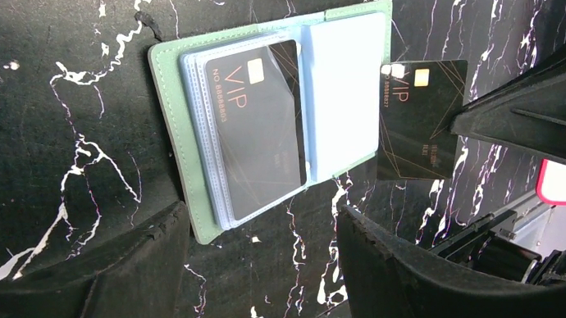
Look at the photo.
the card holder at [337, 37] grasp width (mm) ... 98
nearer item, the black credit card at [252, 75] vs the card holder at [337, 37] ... black credit card
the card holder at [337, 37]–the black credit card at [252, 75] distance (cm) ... 6.0
